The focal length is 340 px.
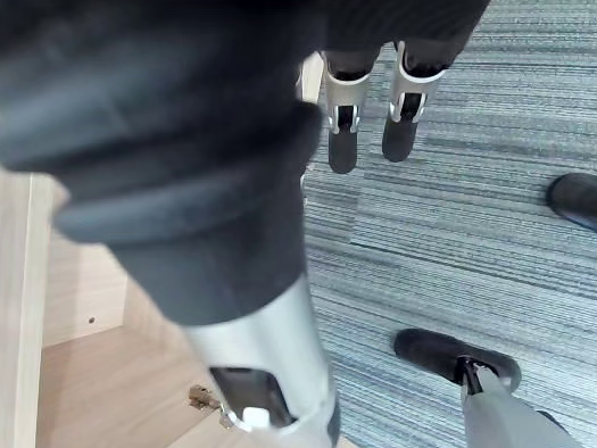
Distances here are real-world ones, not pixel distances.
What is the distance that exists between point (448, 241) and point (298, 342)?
54.0cm

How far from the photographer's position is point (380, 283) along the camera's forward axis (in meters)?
0.602

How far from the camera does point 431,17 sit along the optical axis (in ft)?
0.254

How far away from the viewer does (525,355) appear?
51.0 cm

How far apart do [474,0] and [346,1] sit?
30mm

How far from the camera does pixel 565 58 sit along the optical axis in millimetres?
497

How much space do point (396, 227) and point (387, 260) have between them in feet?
0.195

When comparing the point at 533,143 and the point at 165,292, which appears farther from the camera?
the point at 533,143

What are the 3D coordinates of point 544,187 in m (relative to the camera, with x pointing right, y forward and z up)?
(0.358, 0.506, 0.053)

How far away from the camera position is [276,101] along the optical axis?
0.059 meters

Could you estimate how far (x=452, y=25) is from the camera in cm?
8.1

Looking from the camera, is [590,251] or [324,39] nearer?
[324,39]

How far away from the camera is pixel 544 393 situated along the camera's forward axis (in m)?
0.500

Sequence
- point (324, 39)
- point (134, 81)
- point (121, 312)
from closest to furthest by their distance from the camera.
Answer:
point (134, 81), point (324, 39), point (121, 312)

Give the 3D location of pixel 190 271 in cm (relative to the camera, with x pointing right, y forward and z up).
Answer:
(-2.0, 6.1, -0.9)

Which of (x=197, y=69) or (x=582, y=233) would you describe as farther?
(x=582, y=233)

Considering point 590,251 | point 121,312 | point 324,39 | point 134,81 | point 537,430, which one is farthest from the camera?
point 121,312

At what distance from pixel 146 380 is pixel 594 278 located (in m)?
0.706

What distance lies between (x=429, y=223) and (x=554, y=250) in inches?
6.97

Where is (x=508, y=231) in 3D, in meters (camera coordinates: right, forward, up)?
(0.319, 0.523, -0.012)

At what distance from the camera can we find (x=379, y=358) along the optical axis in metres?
0.602

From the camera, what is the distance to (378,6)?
73 millimetres

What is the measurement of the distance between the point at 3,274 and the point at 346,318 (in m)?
0.499
